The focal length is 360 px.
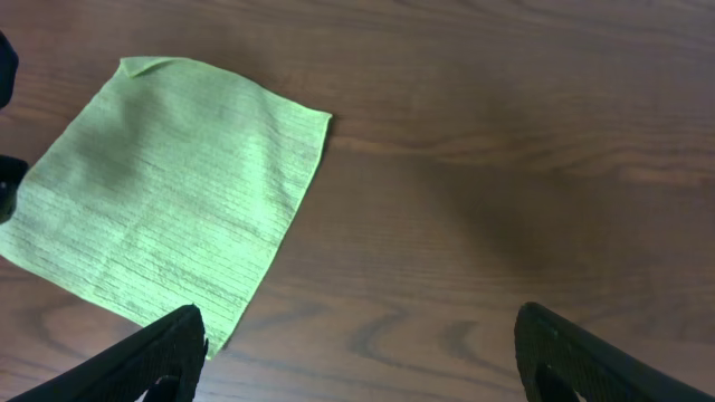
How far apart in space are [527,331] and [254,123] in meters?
0.406

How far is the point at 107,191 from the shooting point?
41.1 cm

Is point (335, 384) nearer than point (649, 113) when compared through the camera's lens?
Yes

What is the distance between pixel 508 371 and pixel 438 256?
0.131 m

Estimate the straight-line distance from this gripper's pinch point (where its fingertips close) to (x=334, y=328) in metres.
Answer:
0.290

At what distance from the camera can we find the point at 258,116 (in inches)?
17.37

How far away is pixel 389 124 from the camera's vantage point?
0.448m

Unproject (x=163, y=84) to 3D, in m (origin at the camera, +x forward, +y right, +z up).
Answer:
(0.460, -0.243, 0.147)

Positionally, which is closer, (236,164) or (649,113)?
(236,164)

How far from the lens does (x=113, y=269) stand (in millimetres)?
382

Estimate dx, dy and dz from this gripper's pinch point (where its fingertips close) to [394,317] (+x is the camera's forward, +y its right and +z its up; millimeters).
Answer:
(278, 42, -87)

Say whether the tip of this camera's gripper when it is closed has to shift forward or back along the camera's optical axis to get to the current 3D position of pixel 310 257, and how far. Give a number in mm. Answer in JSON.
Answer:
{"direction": "forward", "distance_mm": 297}

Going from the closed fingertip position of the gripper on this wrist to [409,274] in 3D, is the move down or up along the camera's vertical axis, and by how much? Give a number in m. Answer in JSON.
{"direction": "down", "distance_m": 0.045}

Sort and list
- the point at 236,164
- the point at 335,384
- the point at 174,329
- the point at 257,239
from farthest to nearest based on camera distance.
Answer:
the point at 236,164 > the point at 257,239 > the point at 335,384 > the point at 174,329

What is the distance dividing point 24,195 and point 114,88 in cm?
16.1

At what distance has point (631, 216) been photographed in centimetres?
41.5

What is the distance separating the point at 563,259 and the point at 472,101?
0.716 ft

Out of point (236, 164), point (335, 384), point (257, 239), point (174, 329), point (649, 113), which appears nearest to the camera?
point (174, 329)

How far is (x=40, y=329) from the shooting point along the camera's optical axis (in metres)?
0.361

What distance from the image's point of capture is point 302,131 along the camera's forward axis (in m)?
0.441

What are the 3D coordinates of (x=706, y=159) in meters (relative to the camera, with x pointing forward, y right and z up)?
(0.442, 0.434, 0.049)

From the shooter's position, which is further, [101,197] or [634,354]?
[101,197]

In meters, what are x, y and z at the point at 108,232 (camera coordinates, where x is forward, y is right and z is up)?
(0.394, -0.269, -0.037)

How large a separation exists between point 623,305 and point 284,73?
476mm

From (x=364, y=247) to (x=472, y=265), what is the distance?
0.386 feet

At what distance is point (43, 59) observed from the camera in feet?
1.537

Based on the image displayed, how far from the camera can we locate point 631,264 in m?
0.396
